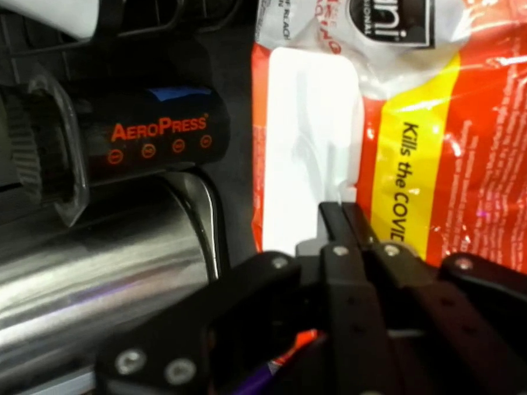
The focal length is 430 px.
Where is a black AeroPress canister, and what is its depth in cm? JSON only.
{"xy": [92, 133], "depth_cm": 26.0}
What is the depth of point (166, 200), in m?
0.362
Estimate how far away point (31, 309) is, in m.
0.292
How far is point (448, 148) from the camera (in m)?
0.151
